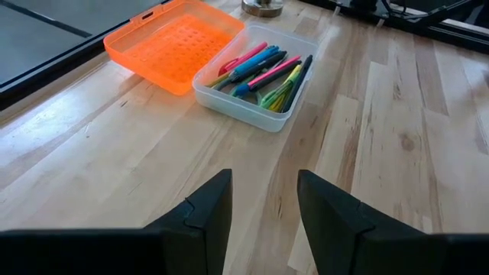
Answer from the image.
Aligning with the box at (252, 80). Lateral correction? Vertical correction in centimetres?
0.2 to the left / 1.4 up
